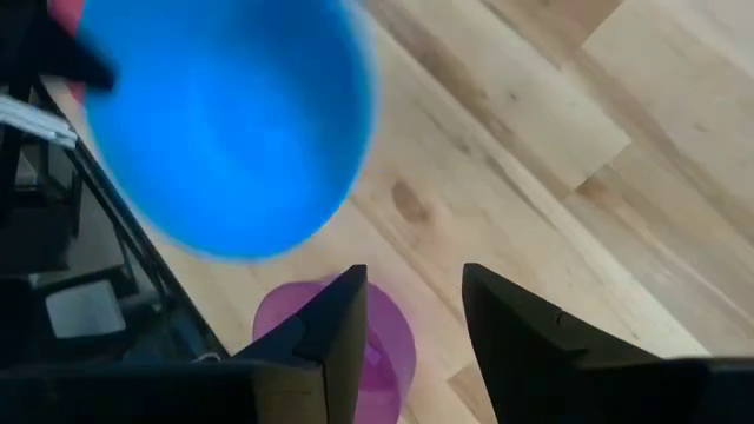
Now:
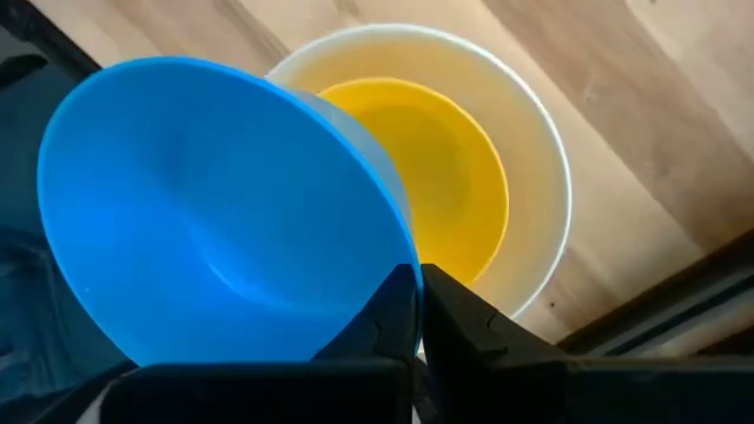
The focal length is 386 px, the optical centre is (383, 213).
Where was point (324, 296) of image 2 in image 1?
out of view
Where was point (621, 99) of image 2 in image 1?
out of view
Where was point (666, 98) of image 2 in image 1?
out of view
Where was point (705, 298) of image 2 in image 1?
out of view
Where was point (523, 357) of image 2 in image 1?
on the gripper
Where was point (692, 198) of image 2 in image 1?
out of view
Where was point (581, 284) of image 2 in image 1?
out of view
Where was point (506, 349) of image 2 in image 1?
on the gripper
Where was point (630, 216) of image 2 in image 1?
out of view
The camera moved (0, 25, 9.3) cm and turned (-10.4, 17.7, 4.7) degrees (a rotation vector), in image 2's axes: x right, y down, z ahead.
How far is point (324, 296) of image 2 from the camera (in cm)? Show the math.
Same point in image 1: out of view, so can't triangulate
Estimated depth ≈ 14.9 cm
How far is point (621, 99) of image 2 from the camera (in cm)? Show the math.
Same point in image 1: out of view, so can't triangulate
Estimated depth ≈ 19.8 cm
